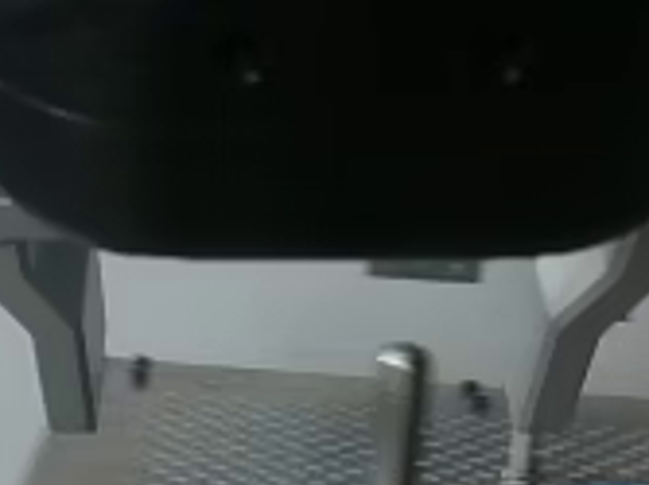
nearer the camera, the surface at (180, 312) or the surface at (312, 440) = The surface at (312, 440).
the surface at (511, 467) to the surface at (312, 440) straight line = 4.2 inches.
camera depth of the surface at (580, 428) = 28.0 inches.
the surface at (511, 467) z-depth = 24.6 inches.
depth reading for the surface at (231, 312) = 47.9 inches.
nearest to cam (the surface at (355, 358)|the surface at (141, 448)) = The surface at (141, 448).
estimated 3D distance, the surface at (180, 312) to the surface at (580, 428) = 23.2 inches.
